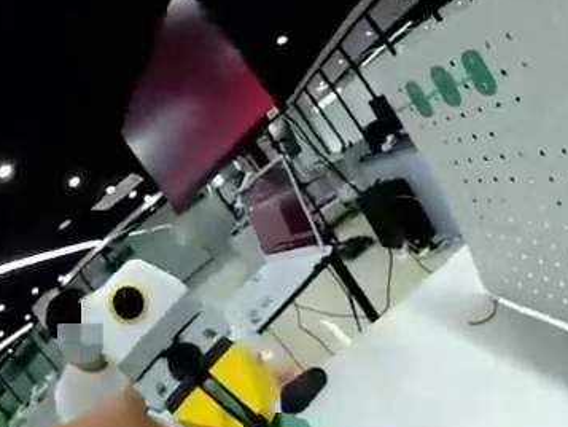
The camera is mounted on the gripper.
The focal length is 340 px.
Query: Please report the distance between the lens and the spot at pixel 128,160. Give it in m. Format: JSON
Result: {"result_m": 4.58}
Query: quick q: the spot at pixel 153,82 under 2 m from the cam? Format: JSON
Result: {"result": true}
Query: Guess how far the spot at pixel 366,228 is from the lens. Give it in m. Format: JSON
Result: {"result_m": 3.73}
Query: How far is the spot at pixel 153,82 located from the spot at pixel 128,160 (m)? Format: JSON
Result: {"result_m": 4.34}
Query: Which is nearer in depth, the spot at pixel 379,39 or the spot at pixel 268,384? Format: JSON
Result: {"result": "spot at pixel 268,384"}
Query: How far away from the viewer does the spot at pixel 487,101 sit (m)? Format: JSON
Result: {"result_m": 0.26}
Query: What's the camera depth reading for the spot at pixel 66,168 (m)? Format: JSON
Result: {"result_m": 3.39}
